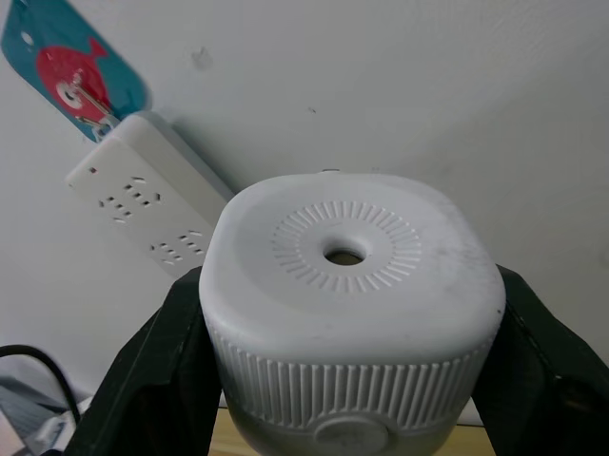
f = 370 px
[INFO] depth diff pixel (112, 122) - pixel (476, 137): 4.7 cm
[INFO] nearer the camera, pixel (402, 422) or pixel (305, 47): Pixel (402, 422)
[INFO] pixel (586, 86)-to-pixel (108, 95) depth gap: 6.3 cm
[INFO] pixel (187, 88) camera depth: 19.1 cm
[INFO] straight-line distance pixel (586, 86) to pixel (108, 95): 22.8 cm
